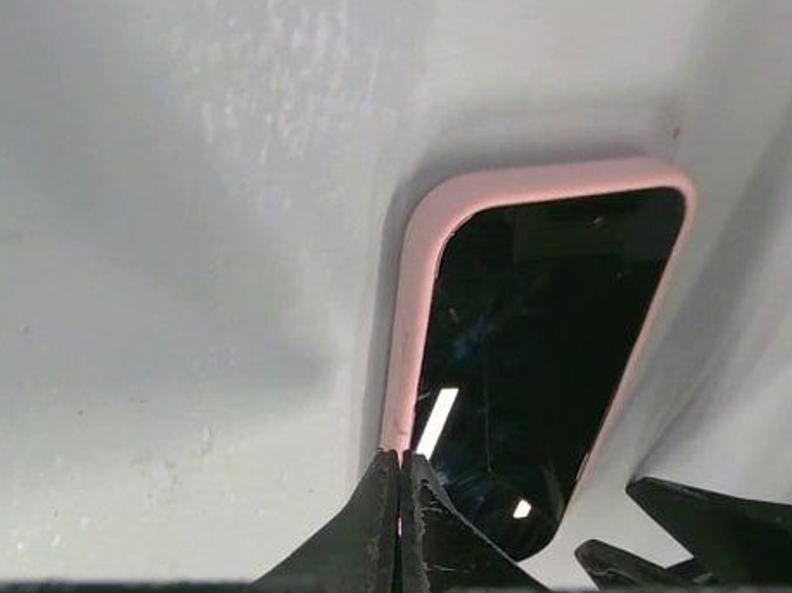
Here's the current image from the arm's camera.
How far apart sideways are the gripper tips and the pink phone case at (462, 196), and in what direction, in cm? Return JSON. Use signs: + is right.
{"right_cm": 1.3}
